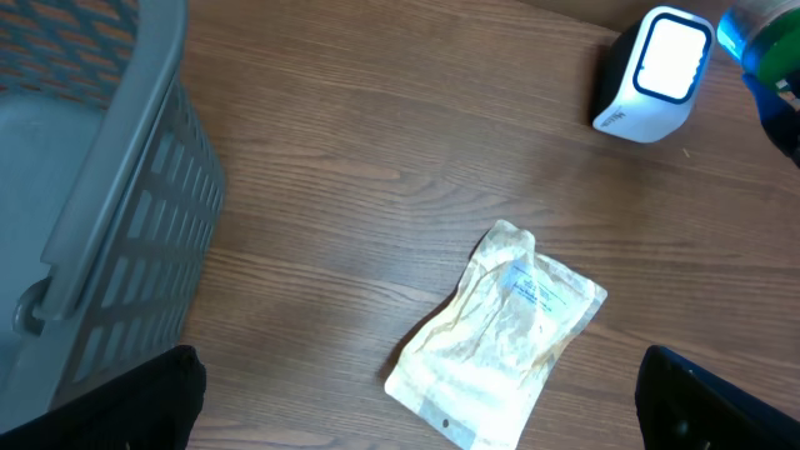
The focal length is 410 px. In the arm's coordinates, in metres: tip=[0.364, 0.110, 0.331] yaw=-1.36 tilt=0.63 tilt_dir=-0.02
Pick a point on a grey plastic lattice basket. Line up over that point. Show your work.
Grey plastic lattice basket: at (113, 179)
Where the gripper would land: (346, 308)
Gap right in the picture ≈ -0.104 m
Gap up in the picture ≈ 0.062 m
Picture right, in the arm's axes = (cos(yaw), sin(yaw)) = (cos(-1.36), sin(-1.36)) = (0.209, -0.978)
Picture up, in the arm's axes = (-sin(yaw), cos(yaw)) = (0.978, 0.209)
Move = gap right × picture right + gap up × picture up = -0.104 × (0.209, -0.978) + 0.062 × (0.978, 0.209) = (0.039, 0.115) m
Target = tip + move = (0.364, 0.110) + (0.039, 0.115) = (0.403, 0.225) m
Distance to move = √(0.039² + 0.115²) = 0.121 m
Already lined up (within 0.02 m)? 0.121 ≥ 0.02, so no
